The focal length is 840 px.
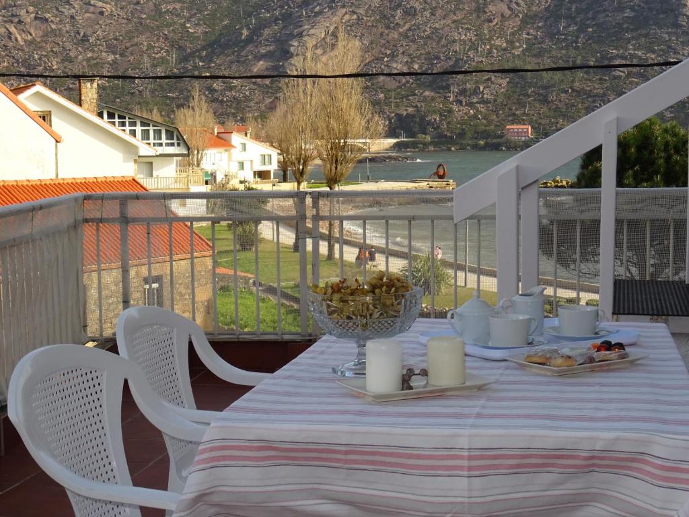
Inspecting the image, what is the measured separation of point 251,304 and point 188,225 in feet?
1.82

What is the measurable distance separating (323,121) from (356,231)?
2679 cm

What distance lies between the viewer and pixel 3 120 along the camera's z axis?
25.0m

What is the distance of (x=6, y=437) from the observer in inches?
126

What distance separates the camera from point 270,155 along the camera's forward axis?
69562mm

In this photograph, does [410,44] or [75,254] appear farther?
[410,44]

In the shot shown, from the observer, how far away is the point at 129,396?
159 inches

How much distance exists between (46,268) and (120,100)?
55.0 meters

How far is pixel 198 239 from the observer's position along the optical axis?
608 cm

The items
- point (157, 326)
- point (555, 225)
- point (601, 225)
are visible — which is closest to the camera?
point (157, 326)

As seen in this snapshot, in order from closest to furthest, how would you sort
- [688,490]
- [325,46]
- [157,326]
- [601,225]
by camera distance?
[688,490] < [157,326] < [601,225] < [325,46]

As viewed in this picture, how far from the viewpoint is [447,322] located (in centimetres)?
223

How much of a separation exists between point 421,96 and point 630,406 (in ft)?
157

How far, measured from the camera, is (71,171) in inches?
1518

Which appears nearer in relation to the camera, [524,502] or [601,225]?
[524,502]

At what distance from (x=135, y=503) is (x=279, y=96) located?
46668 millimetres

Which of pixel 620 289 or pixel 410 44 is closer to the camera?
pixel 620 289

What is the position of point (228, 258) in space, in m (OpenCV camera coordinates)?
(-0.62, 0.00, 4.52)

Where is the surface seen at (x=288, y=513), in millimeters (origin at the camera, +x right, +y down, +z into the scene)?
(-91, 415, 1370)

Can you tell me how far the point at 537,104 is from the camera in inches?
1785

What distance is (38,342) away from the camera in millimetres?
3531

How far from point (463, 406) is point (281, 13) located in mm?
54690

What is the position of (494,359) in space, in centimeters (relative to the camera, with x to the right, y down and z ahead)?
(32, 22, 180)
